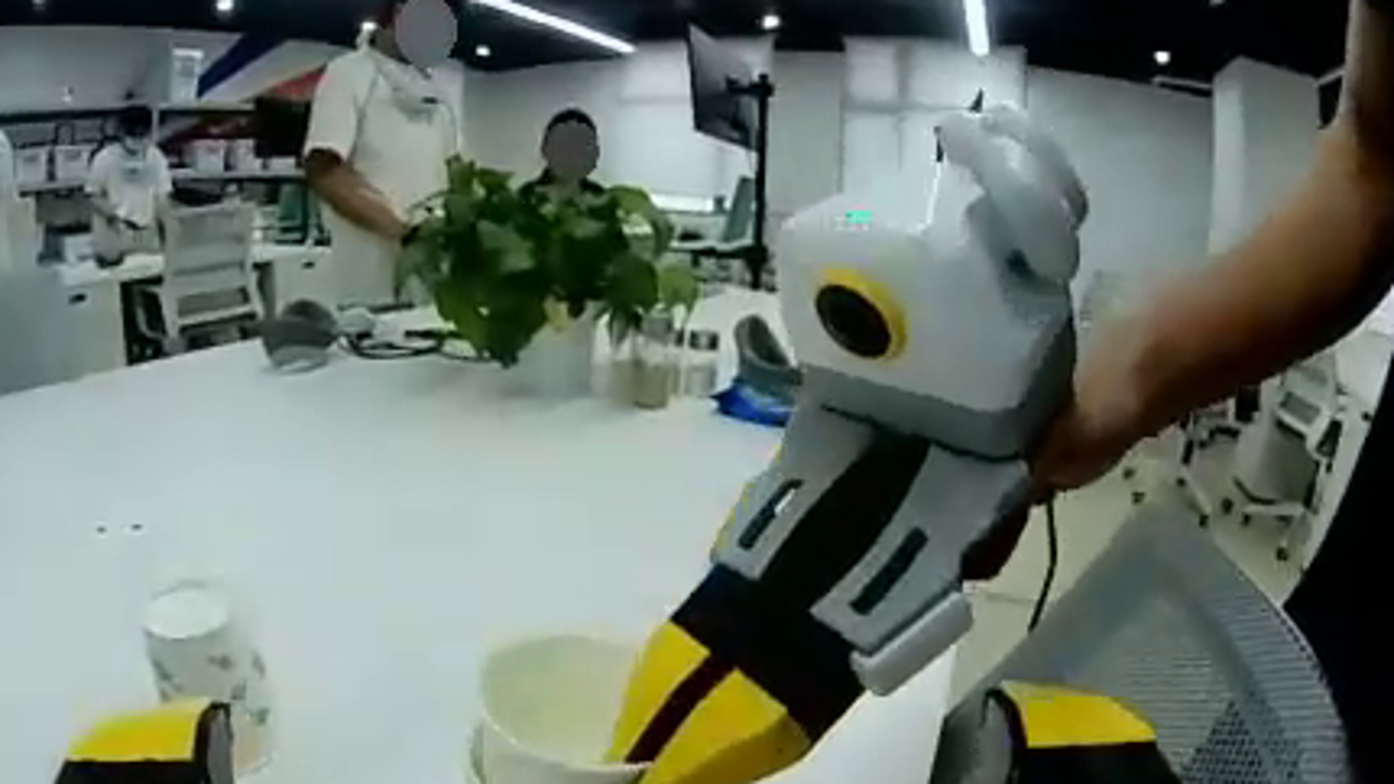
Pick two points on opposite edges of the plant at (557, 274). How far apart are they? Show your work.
True size ≈ 39.0 cm
Endpoints: (407, 249), (694, 297)
Size in the image = √((694 − 407)² + (297 − 249)²) = 291 px
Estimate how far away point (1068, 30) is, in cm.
399.2
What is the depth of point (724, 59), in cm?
218.6
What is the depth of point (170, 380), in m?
0.917
